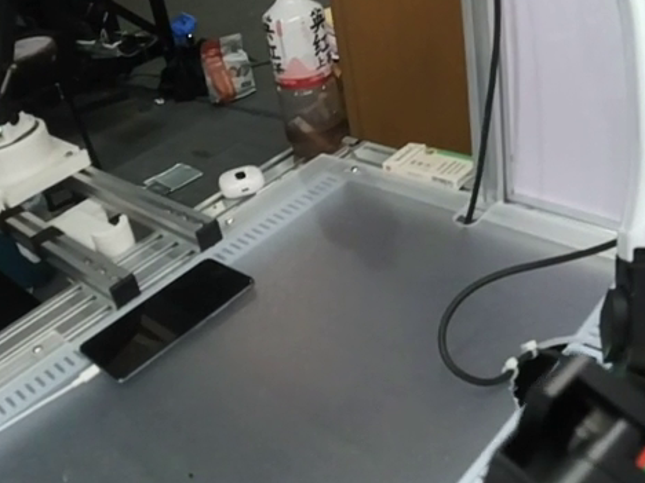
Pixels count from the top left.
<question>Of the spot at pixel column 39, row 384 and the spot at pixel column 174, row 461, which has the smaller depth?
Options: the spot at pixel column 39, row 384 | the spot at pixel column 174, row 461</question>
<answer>the spot at pixel column 174, row 461</answer>
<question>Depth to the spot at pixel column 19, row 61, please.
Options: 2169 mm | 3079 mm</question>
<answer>2169 mm</answer>
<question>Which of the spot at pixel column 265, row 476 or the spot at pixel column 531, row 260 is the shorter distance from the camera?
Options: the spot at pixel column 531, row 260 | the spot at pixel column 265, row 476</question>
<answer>the spot at pixel column 265, row 476</answer>
